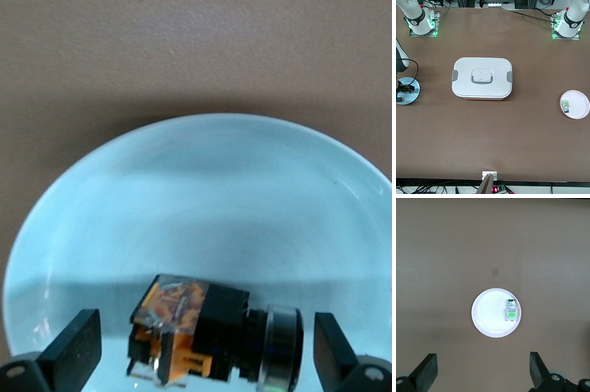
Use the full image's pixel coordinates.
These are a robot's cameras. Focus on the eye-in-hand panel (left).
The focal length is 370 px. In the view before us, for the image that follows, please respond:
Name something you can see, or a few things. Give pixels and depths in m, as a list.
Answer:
- pale blue plate (214,196): 0.158 m

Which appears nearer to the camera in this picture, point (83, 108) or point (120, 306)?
point (83, 108)

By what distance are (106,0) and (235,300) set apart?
0.130m

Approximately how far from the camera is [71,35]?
14.3 centimetres

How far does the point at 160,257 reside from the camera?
0.555 feet

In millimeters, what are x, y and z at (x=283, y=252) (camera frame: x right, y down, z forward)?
(41, 26, 166)

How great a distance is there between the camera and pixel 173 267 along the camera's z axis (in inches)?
6.71

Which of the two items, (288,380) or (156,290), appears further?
(156,290)

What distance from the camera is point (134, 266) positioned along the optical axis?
17.1 centimetres

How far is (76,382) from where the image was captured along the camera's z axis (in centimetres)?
13.4

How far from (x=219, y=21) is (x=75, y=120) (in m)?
0.070

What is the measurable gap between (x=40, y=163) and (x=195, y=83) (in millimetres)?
73

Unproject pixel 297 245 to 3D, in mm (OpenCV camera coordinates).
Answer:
(47, 22, 164)

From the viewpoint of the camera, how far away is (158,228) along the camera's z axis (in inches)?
6.48

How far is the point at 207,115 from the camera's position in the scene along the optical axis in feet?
0.439

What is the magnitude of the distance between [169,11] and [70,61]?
0.143 feet

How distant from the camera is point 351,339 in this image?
0.568ft

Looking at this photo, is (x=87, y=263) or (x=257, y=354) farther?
(x=87, y=263)
